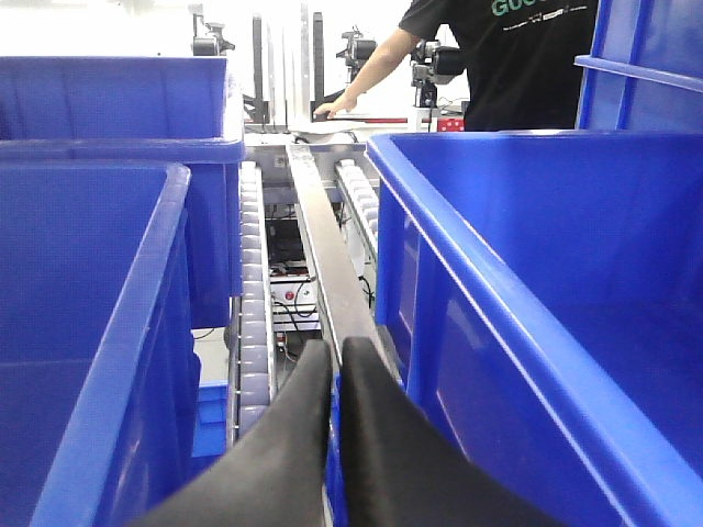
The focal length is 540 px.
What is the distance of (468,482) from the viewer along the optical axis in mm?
67

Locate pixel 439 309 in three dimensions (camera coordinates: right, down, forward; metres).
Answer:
(0.061, 0.041, 0.323)

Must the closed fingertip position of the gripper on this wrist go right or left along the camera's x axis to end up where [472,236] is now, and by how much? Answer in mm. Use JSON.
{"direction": "right", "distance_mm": 64}

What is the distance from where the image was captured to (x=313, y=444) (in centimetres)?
7.6

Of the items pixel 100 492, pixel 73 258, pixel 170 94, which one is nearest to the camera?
pixel 100 492

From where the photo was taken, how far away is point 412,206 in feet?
1.00

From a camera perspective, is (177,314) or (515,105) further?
(515,105)

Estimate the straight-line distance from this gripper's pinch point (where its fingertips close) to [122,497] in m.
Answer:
0.10

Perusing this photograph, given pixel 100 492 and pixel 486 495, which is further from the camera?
pixel 100 492

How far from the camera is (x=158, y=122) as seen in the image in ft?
2.57

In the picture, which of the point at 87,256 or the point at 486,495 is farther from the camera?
the point at 87,256

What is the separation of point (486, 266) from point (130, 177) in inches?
10.01

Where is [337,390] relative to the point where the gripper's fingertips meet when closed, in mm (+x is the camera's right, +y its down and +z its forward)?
(0, 6, 10)

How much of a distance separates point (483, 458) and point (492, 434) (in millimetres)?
23

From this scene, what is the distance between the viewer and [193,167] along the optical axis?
0.40 metres

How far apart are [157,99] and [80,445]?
705 millimetres

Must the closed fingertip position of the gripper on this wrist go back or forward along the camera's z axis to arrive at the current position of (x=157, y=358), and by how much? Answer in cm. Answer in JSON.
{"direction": "forward", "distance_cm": 12.2}

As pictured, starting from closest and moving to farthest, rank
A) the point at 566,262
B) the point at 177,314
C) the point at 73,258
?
the point at 177,314, the point at 73,258, the point at 566,262

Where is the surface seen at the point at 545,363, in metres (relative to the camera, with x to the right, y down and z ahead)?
(0.067, 0.040, 0.174)

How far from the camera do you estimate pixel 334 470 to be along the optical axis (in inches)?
11.91

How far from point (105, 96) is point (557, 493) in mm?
756

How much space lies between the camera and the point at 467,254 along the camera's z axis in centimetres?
24.1

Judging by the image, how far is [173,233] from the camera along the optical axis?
0.921ft

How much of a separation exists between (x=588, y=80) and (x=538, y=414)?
840 mm

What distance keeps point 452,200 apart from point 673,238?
0.23m

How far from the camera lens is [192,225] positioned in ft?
1.41

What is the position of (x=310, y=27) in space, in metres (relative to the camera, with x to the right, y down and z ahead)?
(-0.099, -0.785, 2.005)
